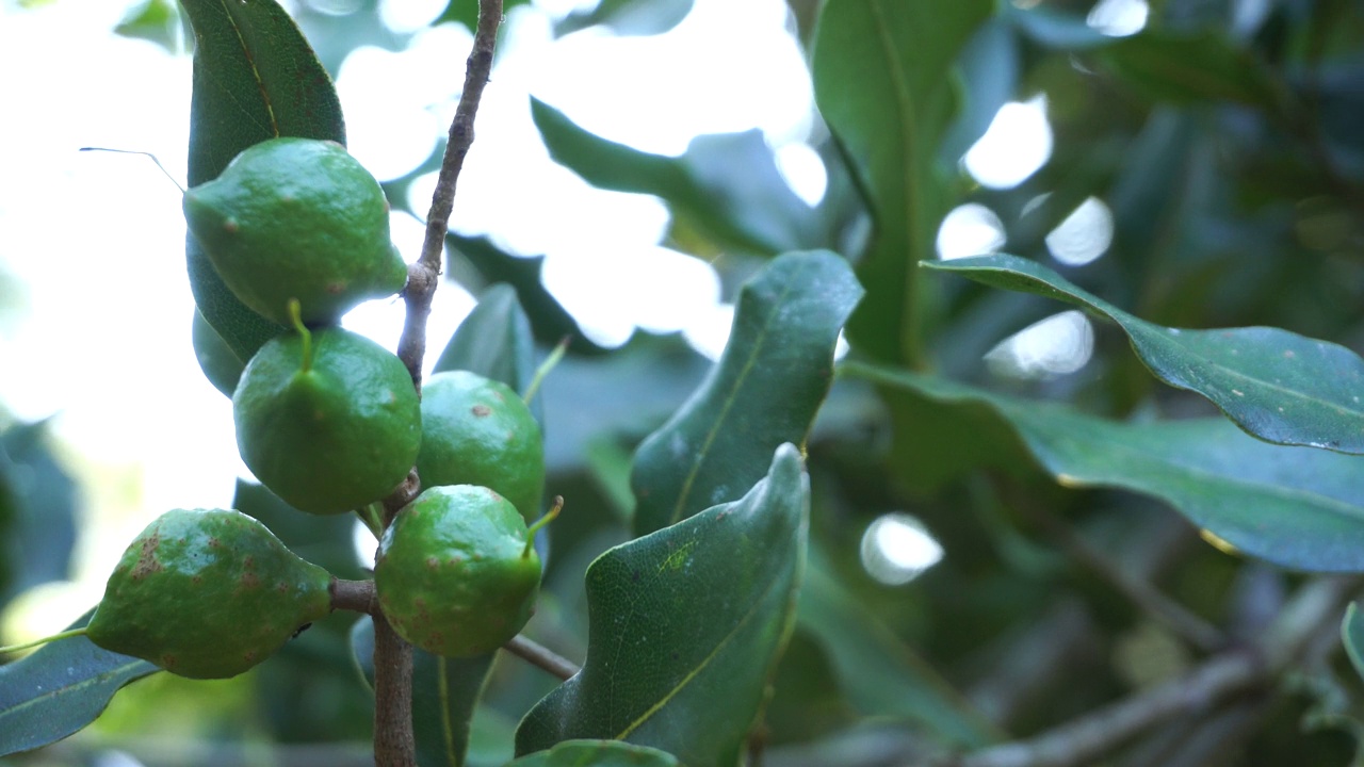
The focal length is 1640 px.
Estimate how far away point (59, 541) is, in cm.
51.5
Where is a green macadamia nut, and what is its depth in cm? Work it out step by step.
Pixel: (208, 593)
Edge pixels: (96, 610), (330, 581)
Size in pixels = √((330 - 96)² + (610 - 581)²) = 236 px
True size ≈ 3.4 cm
Distance = focal length · true size / size in pixels = 1640 · 3.4 / 236 = 23.6 cm
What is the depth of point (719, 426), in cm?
29.7
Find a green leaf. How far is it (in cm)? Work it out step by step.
Pixel: (750, 391)
Edge pixels: (644, 533), (841, 260)
Size in pixels = √((841 - 644)² + (533 - 260)²) = 337 px
True size ≈ 6.0 cm
Distance = focal length · true size / size in pixels = 1640 · 6.0 / 337 = 29.2 cm
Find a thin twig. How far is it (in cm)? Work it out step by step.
Pixel: (1133, 586)
Edge pixels: (1021, 506), (1219, 649)
Size in pixels = √((1219 - 1021)² + (649 - 506)²) = 244 px
True size ≈ 6.7 cm
Distance = focal length · true size / size in pixels = 1640 · 6.7 / 244 = 45.0 cm
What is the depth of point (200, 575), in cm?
23.6
